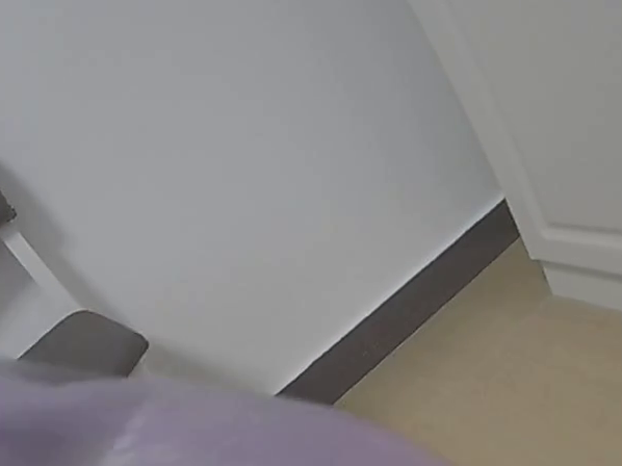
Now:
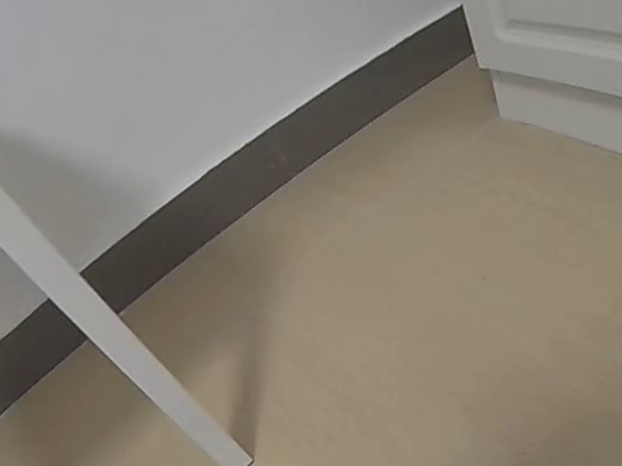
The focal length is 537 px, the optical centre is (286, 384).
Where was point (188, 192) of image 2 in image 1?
[297, 381]
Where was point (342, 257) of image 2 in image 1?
[430, 433]
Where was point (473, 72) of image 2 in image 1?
[525, 258]
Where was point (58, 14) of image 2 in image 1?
[189, 246]
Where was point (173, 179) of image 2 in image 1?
[284, 371]
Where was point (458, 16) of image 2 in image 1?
[505, 209]
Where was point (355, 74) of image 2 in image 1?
[427, 268]
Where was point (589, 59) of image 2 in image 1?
[616, 252]
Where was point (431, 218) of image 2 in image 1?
[501, 396]
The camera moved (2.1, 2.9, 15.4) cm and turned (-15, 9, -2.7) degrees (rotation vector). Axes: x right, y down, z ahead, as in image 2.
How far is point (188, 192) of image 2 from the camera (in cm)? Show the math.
Same point in image 1: (297, 381)
Lens distortion: too large to triangulate
Depth by eye ~ 76.7 cm
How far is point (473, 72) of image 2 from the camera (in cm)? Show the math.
Same point in image 1: (525, 258)
Lens distortion: too large to triangulate
Depth by eye ~ 82.5 cm
